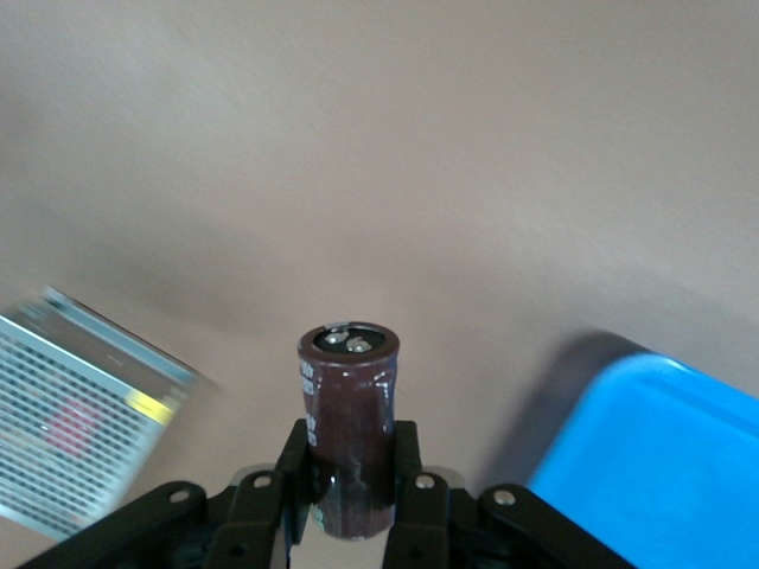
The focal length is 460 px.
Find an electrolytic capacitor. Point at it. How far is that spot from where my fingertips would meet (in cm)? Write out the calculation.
Where the fingertips would meet: pixel (354, 463), depth ~ 16.4 cm
Electrolytic capacitor: pixel (349, 415), depth ~ 13.2 cm
Forward = object depth - fingertip depth = 13.2 - 16.4 = -3.2 cm
Right of the fingertips ~ 0.1 cm
Down from the fingertips ~ -2.6 cm
Distance = sqrt(forward**2 + right**2 + down**2) = sqrt((-3.2)**2 + 0.1**2 + (-2.6)**2) = 4.1 cm
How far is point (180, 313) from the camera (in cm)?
27.5
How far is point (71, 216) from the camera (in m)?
0.26
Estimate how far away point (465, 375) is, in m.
0.29
